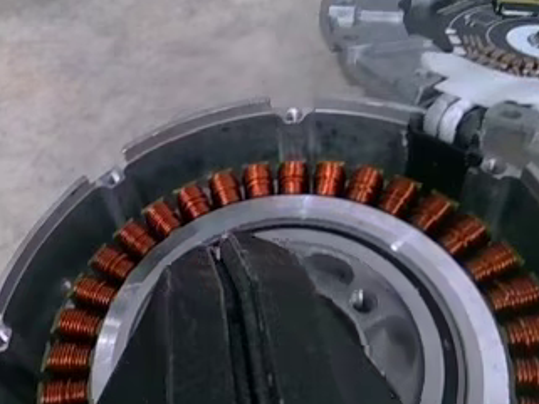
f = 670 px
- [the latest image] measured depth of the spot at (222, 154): 121 mm
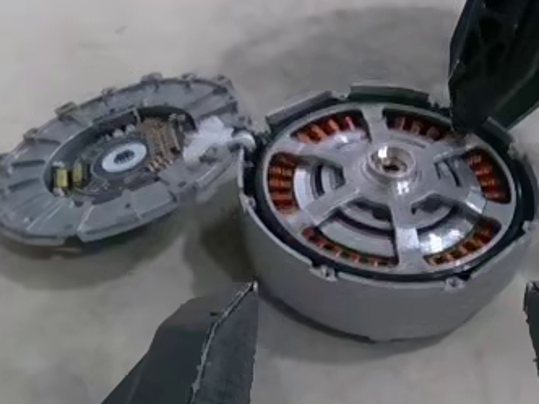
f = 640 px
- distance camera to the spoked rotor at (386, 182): 179 mm
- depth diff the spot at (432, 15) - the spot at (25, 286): 112 mm
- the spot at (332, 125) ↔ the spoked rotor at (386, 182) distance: 30 mm
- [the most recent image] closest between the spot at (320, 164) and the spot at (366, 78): the spot at (320, 164)
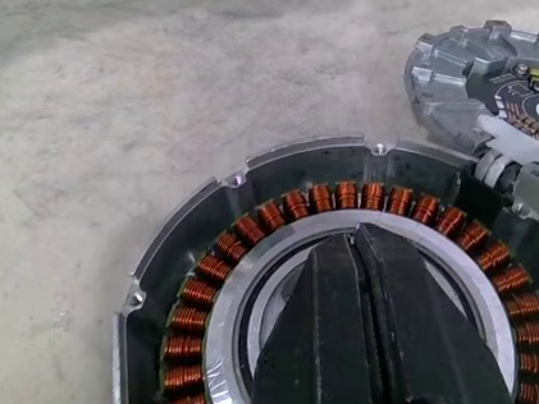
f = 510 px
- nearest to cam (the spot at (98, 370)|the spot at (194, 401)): the spot at (194, 401)
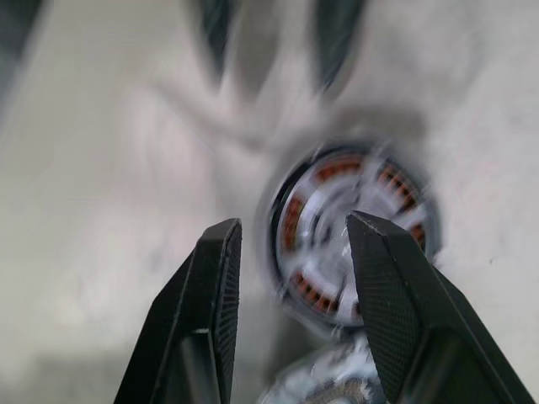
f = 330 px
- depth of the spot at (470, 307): 63 mm
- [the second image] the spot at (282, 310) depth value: 179 mm
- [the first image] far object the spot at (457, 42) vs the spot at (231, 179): the spot at (457, 42)
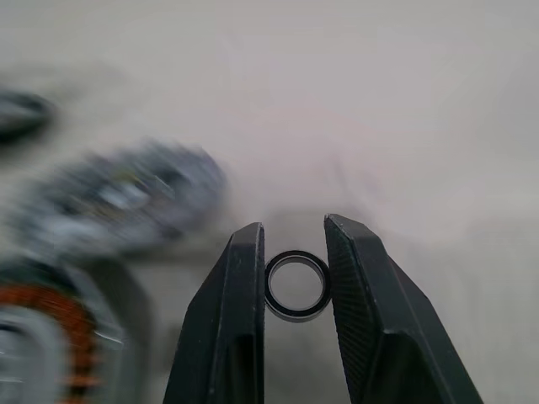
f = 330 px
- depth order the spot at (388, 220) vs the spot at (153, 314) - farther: the spot at (388, 220)
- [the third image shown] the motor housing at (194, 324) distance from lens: 100 mm
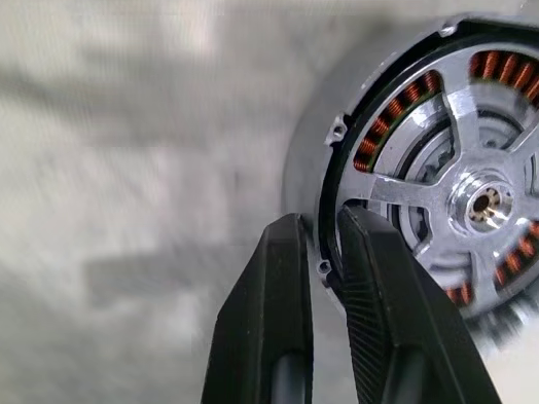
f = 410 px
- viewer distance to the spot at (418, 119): 104 mm
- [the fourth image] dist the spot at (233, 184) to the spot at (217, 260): 104 mm
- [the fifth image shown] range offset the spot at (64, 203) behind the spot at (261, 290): 76 mm
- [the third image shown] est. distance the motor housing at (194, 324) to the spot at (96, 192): 63 mm
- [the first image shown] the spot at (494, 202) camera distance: 113 mm
